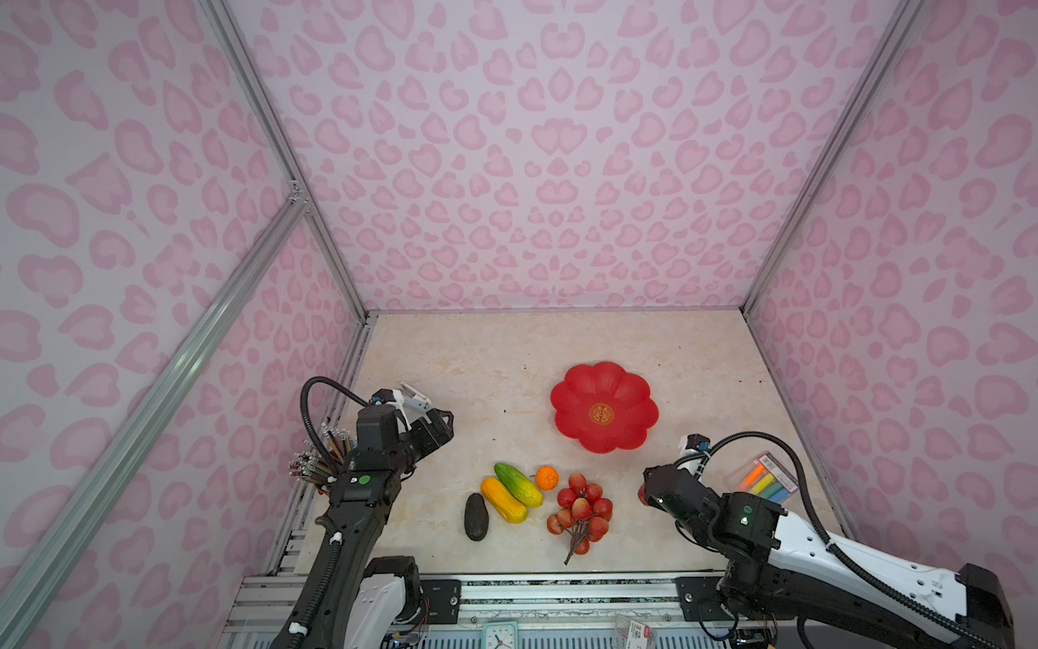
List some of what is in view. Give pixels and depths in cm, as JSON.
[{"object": "red lychee bunch fake fruit", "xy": [583, 513], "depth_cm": 76.6}]
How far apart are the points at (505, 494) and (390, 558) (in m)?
0.251
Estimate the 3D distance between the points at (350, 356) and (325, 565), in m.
0.806
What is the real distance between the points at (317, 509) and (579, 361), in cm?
70.7
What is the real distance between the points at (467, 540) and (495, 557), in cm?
6.7
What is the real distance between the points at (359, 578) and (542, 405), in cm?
59.6
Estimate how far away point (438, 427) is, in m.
0.738
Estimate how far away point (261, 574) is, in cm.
82.7
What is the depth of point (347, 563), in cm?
47.9
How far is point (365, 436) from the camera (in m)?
0.604
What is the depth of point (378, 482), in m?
0.568
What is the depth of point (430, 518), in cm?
84.7
